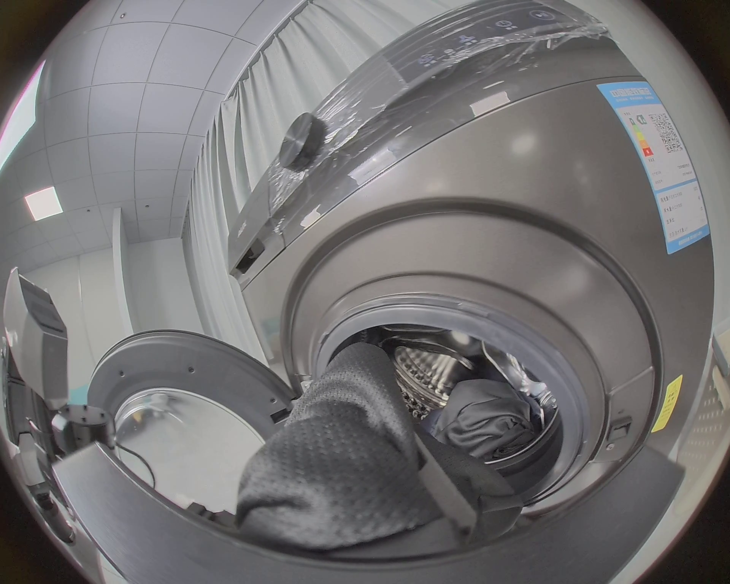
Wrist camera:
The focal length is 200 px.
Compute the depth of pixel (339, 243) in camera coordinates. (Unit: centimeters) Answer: Looks like 18.8cm.
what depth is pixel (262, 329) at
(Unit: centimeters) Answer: 34.9cm, roughly.
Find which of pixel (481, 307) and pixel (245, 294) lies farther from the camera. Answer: Pixel (245, 294) is deeper.
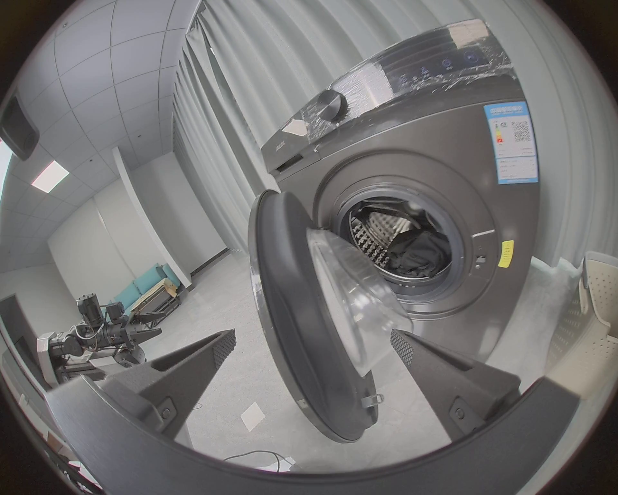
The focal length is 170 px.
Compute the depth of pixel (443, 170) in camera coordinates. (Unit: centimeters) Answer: Looks like 20.6cm.
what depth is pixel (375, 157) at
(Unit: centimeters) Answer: 27.4cm, roughly.
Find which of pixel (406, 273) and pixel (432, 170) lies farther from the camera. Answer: Pixel (406, 273) is deeper.
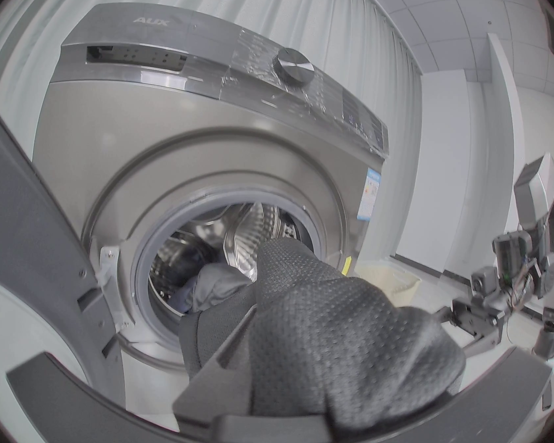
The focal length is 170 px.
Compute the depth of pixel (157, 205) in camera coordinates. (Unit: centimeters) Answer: Looks like 16.9cm.
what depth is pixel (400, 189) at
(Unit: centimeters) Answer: 171.2cm, roughly.
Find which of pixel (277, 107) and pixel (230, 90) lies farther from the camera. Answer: Pixel (277, 107) is deeper.
